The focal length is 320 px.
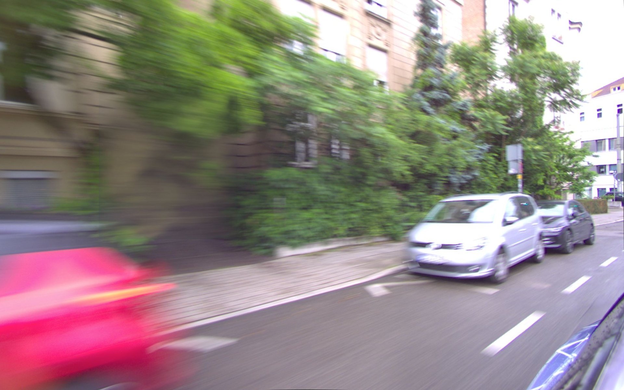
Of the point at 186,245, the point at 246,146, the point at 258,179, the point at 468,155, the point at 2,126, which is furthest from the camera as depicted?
the point at 468,155

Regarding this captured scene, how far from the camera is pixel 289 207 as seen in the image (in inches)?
317

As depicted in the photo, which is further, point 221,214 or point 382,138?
point 221,214

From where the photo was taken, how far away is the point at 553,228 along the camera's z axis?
8.61 metres

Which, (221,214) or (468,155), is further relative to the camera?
(468,155)

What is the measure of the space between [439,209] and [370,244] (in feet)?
8.75

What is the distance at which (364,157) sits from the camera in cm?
953

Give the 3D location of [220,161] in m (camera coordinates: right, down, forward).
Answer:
(-3.10, -1.01, 11.45)

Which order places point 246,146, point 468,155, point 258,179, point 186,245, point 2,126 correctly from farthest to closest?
point 468,155
point 246,146
point 258,179
point 186,245
point 2,126

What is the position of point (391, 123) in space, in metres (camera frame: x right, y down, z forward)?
(2.62, -2.03, 10.09)

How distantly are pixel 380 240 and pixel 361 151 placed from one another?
2872mm

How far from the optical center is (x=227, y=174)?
372 inches

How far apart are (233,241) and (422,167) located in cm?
696

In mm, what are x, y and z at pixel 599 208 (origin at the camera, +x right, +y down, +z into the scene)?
(22075, 1286, 24415)

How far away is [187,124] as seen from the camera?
9.05m

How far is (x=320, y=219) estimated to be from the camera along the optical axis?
28.2ft

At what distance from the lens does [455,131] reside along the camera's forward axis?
14.6 m

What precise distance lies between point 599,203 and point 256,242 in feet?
93.2

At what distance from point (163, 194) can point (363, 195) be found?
12.0 metres

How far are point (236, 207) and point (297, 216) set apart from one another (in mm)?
2403

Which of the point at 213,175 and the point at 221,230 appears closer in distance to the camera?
the point at 221,230

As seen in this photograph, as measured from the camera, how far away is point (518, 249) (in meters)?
6.43

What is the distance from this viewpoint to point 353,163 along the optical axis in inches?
371
